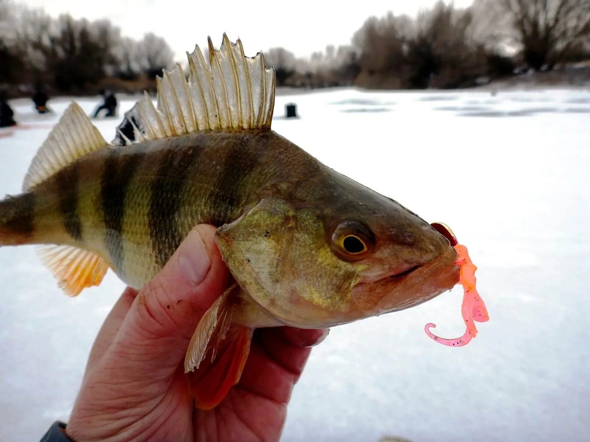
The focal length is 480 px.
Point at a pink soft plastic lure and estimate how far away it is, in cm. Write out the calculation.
Position in the image: (469, 294)
Opposite edges: (447, 226), (465, 344)
Apparent size = sqrt((465 - 447)^2 + (344 - 226)^2) = 119 px
Actual size: about 4.0 cm
Distance = focal length * actual size / apparent size = 480 * 4.0 / 119 = 16.1 cm
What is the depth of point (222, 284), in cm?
18.0
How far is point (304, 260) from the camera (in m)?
0.160
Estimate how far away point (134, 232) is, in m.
0.208
